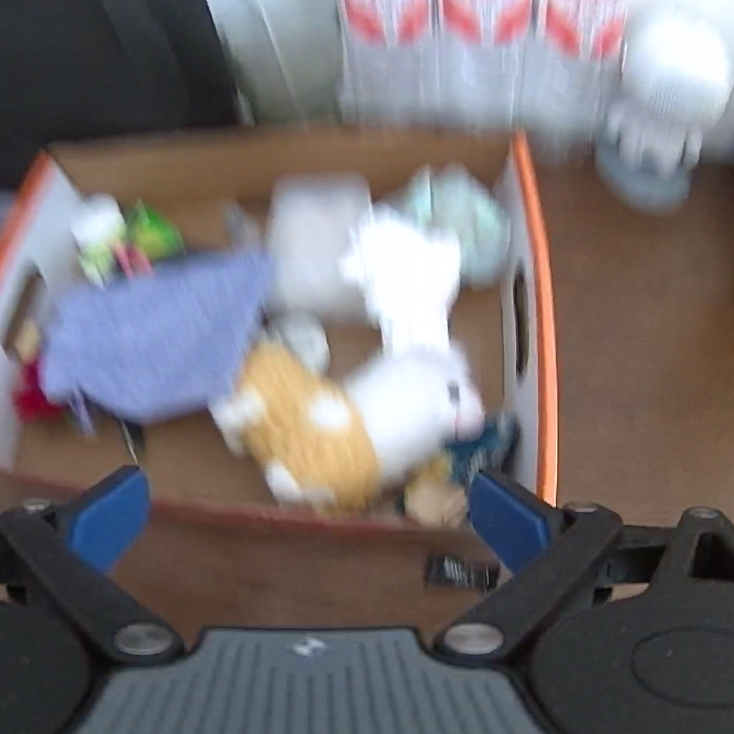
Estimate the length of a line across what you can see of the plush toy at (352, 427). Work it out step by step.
Real span ≈ 13.5 cm
Edges: (216, 422), (478, 432)
Apparent span = sqrt((478 - 216)^2 + (432 - 422)^2) = 262 px
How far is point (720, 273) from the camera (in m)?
0.329
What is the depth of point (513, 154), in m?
0.313
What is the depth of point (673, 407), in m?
0.293
